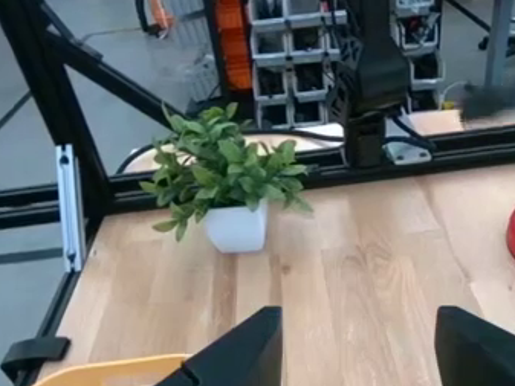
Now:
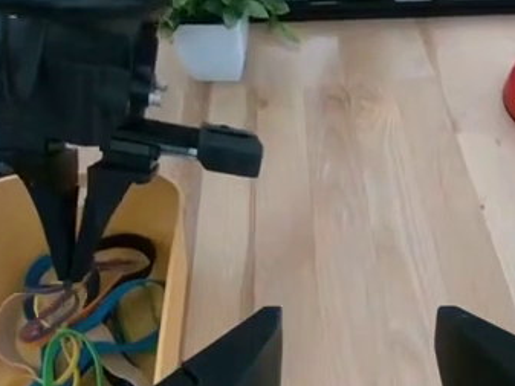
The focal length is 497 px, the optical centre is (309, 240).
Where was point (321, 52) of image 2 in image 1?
[334, 215]
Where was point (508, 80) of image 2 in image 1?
[509, 227]
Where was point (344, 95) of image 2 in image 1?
[360, 254]
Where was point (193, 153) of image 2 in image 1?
hidden
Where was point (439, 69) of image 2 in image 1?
[443, 222]
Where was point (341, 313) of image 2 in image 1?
out of view
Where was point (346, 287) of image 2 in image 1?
out of view
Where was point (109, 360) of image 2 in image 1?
out of view
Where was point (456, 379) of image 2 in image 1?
on the gripper
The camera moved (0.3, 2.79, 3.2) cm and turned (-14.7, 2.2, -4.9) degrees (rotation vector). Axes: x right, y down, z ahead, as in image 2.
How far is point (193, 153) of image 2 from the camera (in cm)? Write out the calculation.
Same point in image 1: hidden, so can't triangulate
Depth by eye ~ 25.1 cm
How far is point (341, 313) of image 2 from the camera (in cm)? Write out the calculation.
Same point in image 1: out of view, so can't triangulate
Depth by eye ~ 35.1 cm
